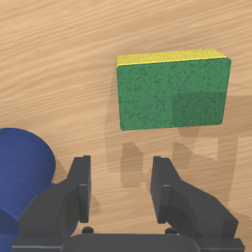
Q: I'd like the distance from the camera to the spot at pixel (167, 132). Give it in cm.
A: That's 27.3 centimeters.
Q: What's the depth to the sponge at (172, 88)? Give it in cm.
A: Its depth is about 20.7 centimeters.
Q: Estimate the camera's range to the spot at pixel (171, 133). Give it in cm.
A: Roughly 27.4 centimeters from the viewpoint.
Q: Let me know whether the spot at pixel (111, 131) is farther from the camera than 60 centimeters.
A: no
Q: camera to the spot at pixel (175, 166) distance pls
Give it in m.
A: It's roughly 0.294 meters from the lens.
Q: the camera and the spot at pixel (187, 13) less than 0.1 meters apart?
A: no
